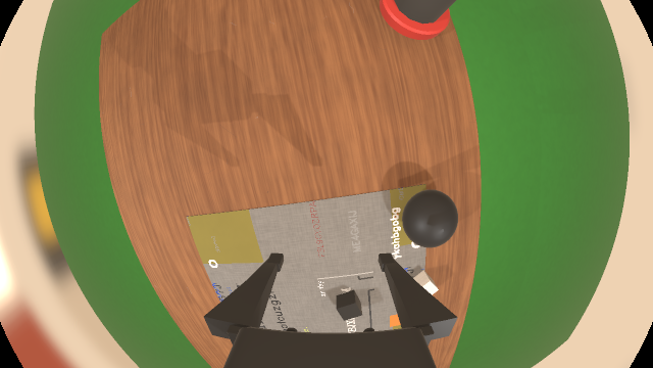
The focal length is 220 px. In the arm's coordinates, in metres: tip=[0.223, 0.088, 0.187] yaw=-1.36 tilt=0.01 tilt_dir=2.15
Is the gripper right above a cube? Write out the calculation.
Cube: pixel (348, 305)
Where the gripper would land: (332, 213)
Offset right in the picture ≈ 0.022 m
Offset up in the picture ≈ -0.125 m
Picture right, in the arm's axes = (cos(yaw), sin(yaw)) = (cos(-1.36), sin(-1.36)) = (0.209, -0.978)
Picture up, in the arm's axes = (-sin(yaw), cos(yaw)) = (0.978, 0.209)
Move = offset right × picture right + offset up × picture up = 0.022 × (0.209, -0.978) + (-0.125) × (0.978, 0.209) = (-0.118, -0.048) m
New position = tip + move = (0.223, 0.088) + (-0.118, -0.048) = (0.105, 0.040) m
Length of the move = √((-0.118)² + (-0.048)²) = 0.127 m
Lined up (within 0.02 m)? 0.127 ≥ 0.02, so no
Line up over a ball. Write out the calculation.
Ball: pixel (430, 218)
Where the gripper would land: (332, 213)
Offset right in the picture ≈ 0.098 m
Offset up in the picture ≈ 0.016 m (measured parallel to the ground, though from here the point appears below the landing spot)
Picture right, in the arm's axes = (cos(yaw), sin(yaw)) = (cos(-1.36), sin(-1.36)) = (0.209, -0.978)
Picture up, in the arm's axes = (-sin(yaw), cos(yaw)) = (0.978, 0.209)
Move = offset right × picture right + offset up × picture up = 0.098 × (0.209, -0.978) + 0.016 × (0.978, 0.209) = (0.036, -0.092) m
New position = tip + move = (0.223, 0.088) + (0.036, -0.092) = (0.259, -0.004) m
Length of the move = √(0.036² + (-0.092)²) = 0.099 m
Lined up before the move (within 0.02 m)? 0.099 ≥ 0.02, so no
